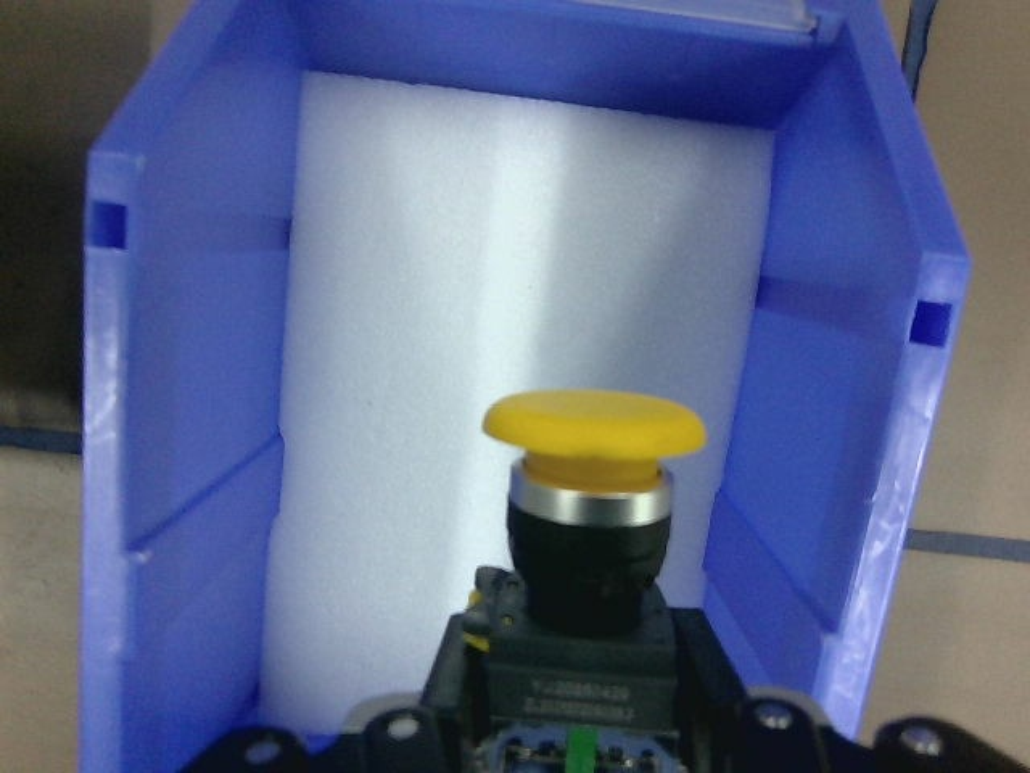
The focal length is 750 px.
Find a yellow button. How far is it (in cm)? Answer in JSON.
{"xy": [588, 438], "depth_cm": 13.3}
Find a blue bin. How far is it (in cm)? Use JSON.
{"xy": [190, 165], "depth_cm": 19.2}
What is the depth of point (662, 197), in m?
0.27
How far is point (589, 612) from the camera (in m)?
0.13
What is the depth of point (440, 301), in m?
0.28
